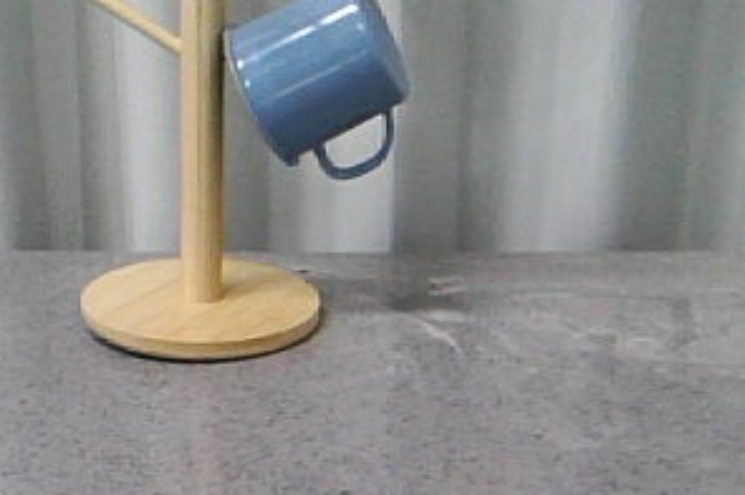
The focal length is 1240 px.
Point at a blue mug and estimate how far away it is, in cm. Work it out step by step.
Location: (319, 64)
Edge pixels: (255, 120), (396, 53)
Size in the image = √((396 − 255)² + (120 − 53)²) = 156 px
Real size ≈ 7.3 cm
Depth = focal length × real size ÷ size in the image = 1240 × 7.3 ÷ 156 = 58.0 cm
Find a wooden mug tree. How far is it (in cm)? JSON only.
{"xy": [205, 304], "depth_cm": 64.3}
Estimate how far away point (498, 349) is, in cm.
61.5
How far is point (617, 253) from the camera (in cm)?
76.1
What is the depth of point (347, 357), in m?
0.609
